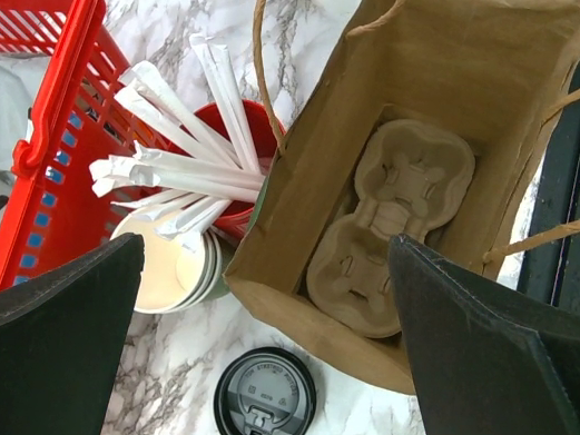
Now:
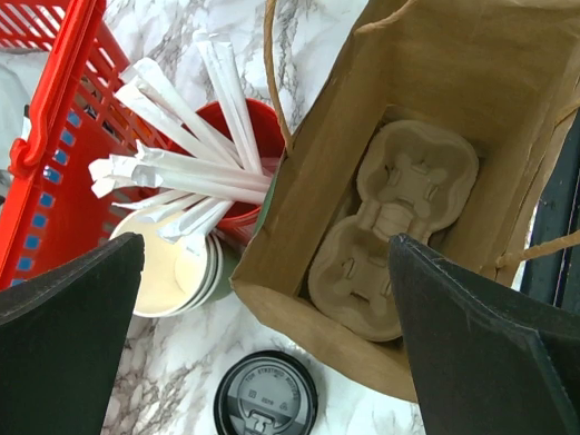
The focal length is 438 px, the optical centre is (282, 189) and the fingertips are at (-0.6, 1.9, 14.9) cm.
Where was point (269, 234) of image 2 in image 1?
[264, 232]
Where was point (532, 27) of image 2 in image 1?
[523, 27]
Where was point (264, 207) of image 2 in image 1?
[257, 206]
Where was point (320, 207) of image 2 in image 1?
[317, 206]
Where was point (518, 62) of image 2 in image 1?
[510, 62]
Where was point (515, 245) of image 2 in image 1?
[501, 241]
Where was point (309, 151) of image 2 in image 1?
[303, 151]
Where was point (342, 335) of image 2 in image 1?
[340, 332]
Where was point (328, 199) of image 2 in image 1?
[326, 198]
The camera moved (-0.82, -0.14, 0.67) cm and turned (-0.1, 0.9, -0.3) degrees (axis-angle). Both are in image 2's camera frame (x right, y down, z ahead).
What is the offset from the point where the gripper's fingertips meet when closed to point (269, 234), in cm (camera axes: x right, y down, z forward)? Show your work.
In image 1: (264, 232)
Lens distortion: small, but there's too little parallax to triangulate reliably
Estimated depth ≈ 24.1 cm
Right of the camera = (x − centre x) × depth ÷ focal length = (269 − 282) × 24.1 ÷ 438 = -0.7 cm
Down from the camera = (y − centre y) × depth ÷ focal length = (234 − 189) × 24.1 ÷ 438 = 2.5 cm
From the fingertips = (right, down, depth) − fingertips = (-0.7, 2.5, 24.1) − (-0.6, 1.9, 14.9) = (-0.1, 0.6, 9.2) cm
Between the fingers? no
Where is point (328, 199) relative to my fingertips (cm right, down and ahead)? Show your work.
In image 1: (326, 198)
Lens distortion: small
Without the rotation = (326, 198) rotated by (0.1, -0.9, 0.3) degrees = (319, 197)
Parallax in x = 319 − 328 = -9 px, too small to triangulate
Estimated depth ≈ 36.9 cm
Right of the camera = (x − centre x) × depth ÷ focal length = (328 − 282) × 36.9 ÷ 438 = 3.9 cm
Down from the camera = (y − centre y) × depth ÷ focal length = (199 − 189) × 36.9 ÷ 438 = 0.8 cm
From the fingertips = (right, down, depth) − fingertips = (3.9, 0.8, 36.9) − (-0.6, 1.9, 14.9) = (4.5, -1.1, 22.0) cm
Between the fingers? no
